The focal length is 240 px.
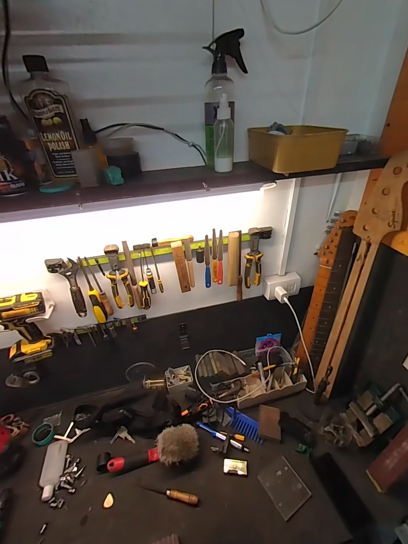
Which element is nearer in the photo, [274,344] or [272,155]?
[272,155]

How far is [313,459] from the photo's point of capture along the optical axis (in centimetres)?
76.8

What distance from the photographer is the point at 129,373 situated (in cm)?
98.0

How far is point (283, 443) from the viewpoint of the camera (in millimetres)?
790

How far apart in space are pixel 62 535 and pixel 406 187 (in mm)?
1232

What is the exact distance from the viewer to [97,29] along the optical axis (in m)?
0.45

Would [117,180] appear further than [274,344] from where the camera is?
No

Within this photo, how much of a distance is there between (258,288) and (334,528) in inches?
26.67

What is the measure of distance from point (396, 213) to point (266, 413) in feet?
2.41

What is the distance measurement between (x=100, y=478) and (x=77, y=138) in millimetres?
934

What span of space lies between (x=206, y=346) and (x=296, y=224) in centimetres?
56.8

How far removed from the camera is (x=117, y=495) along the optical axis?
2.342ft

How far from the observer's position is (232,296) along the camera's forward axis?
87.6 cm

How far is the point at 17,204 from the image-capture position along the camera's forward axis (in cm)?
49.4

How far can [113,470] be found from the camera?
745 mm

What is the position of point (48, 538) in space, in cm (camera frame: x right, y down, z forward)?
(-41.5, 71.1, 65.0)

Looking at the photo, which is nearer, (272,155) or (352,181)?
(272,155)

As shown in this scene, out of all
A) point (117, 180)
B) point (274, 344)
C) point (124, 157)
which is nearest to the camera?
point (117, 180)

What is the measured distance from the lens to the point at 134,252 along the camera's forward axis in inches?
26.65

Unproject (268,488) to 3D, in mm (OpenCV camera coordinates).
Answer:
(186, 623, 704)

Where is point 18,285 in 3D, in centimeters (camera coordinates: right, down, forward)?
(-61.5, 4.6, 80.9)

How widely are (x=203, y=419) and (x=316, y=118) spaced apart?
3.177ft

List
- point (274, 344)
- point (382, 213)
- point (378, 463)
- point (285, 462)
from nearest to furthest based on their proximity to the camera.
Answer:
point (382, 213) < point (378, 463) < point (285, 462) < point (274, 344)
